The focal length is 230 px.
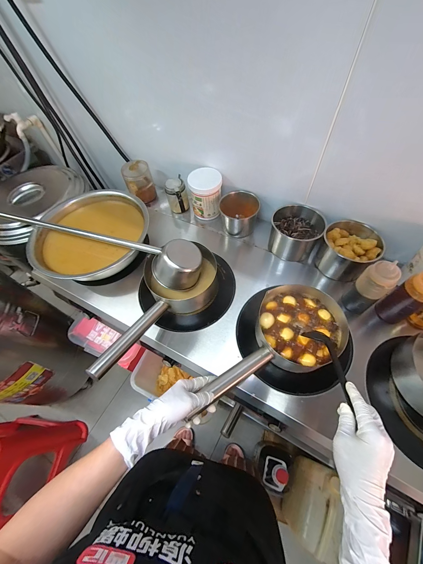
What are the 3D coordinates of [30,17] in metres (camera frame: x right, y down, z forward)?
(-0.532, -0.776, 0.680)

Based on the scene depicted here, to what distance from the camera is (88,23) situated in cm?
76.3

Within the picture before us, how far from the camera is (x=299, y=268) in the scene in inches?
32.64

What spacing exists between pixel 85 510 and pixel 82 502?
14 mm

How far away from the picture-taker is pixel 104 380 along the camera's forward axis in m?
1.334

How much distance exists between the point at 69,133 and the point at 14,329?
32.94 inches

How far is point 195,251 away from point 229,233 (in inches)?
9.79

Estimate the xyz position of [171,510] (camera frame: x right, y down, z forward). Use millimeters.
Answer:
(-63, 356, 361)

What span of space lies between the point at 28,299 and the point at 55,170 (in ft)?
1.914

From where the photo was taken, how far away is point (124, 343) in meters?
0.529

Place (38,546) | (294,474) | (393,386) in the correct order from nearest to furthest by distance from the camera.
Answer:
(38,546) → (393,386) → (294,474)

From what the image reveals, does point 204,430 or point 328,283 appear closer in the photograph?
point 328,283

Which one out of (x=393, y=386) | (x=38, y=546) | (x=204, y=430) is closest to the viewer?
(x=38, y=546)

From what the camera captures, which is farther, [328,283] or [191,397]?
[328,283]

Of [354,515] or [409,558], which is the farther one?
[409,558]

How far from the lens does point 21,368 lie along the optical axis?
85.7cm

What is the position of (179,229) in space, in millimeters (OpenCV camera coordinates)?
(-133, -219, 958)

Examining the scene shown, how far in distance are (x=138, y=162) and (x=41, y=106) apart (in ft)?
1.629

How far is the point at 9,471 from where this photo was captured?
833mm

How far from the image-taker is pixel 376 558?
0.255 m

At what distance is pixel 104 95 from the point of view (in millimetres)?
926

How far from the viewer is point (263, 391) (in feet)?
3.835

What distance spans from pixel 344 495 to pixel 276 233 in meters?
0.608
